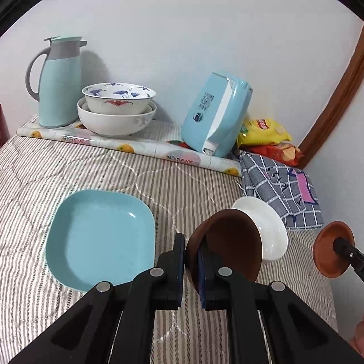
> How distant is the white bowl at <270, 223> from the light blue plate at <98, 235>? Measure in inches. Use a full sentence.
A string stretched from the light blue plate at <98, 235> to the white bowl at <270, 223> would measure 11.2 inches.
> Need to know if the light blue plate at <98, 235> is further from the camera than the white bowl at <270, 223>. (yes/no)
no
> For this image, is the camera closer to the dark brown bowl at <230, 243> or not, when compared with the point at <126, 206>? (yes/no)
yes
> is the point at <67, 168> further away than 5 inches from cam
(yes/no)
yes
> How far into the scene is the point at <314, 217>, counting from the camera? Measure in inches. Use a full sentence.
Seen from the camera, the point at <314, 217> lies at a depth of 14.0 inches.
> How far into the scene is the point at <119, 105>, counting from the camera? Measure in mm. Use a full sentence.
The camera sees the point at <119, 105> at a depth of 297 millimeters.
